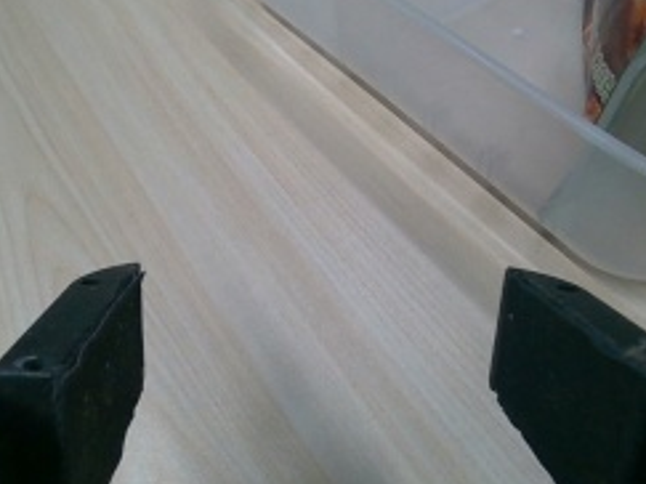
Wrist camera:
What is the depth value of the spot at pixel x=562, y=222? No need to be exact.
Close to 17 cm.

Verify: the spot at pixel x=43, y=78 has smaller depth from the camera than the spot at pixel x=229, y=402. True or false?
False.

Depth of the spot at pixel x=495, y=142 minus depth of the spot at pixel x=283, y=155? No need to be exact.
I'd say -4 cm.

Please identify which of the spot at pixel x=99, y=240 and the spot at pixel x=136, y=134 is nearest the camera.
The closer one is the spot at pixel x=99, y=240.

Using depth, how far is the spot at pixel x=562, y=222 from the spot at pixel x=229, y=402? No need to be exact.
Just about 10 cm.

